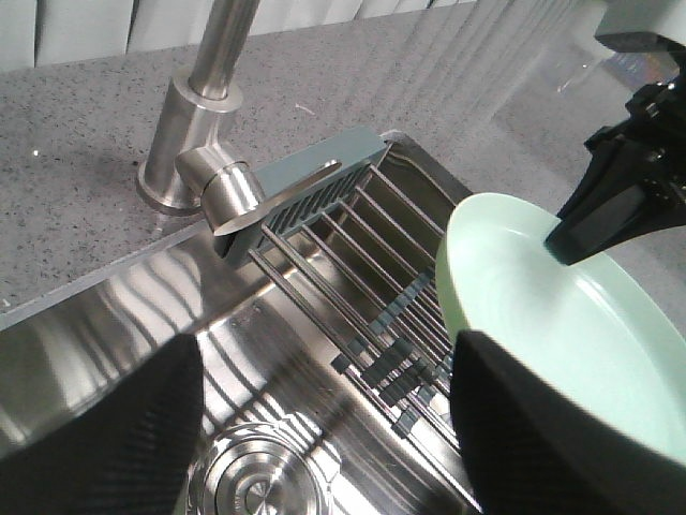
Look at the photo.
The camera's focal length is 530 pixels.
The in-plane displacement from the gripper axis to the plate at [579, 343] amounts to 15.0 cm to the right and 10.5 cm down.
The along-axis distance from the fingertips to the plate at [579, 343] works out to 16.7 cm.
